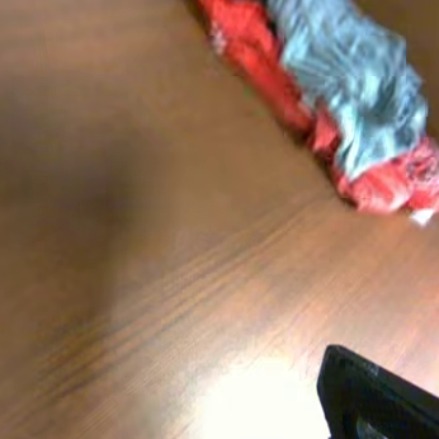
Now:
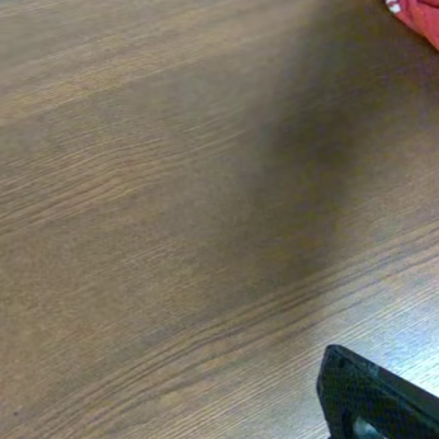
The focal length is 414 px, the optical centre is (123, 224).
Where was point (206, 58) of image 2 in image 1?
[72, 62]
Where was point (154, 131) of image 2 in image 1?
[25, 126]
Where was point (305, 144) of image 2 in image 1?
[164, 146]
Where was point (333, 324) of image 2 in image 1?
[202, 305]
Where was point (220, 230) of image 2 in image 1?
[98, 224]
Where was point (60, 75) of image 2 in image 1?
out of view
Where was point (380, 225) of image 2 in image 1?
[228, 217]
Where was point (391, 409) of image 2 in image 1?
on the gripper
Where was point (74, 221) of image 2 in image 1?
out of view
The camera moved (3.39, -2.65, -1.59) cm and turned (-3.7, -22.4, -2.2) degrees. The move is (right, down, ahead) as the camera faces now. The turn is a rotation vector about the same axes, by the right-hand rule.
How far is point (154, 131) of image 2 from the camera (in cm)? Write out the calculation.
In image 1: (25, 126)
Lens distortion: small
Without the rotation = (25, 126) rotated by (3.7, 22.4, 2.2) degrees = (193, 98)
Shift in x = 193 - 154 = 39 px
Pixels from centre = 193 - 123 = 70 px
Depth = (focal length * move right - pixels from centre * move ahead) / shift = (414 * 3.39 - 70 * (-1.59)) / 39 = (1403.46 - (-111.3)) / 39 = 1514.76 / 39 = 38.8 cm
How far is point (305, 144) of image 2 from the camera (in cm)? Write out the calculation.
In image 1: (164, 146)
Lens distortion: small
Without the rotation = (164, 146) rotated by (3.7, 22.4, 2.2) degrees = (350, 111)
Shift in x = 350 - 305 = 45 px
Pixels from centre = 350 - 123 = 227 px
Depth = (focal length * move right - pixels from centre * move ahead) / shift = (414 * 3.39 - 227 * (-1.59)) / 45 = (1403.46 - (-360.93)) / 45 = 1764.39 / 45 = 39.2 cm
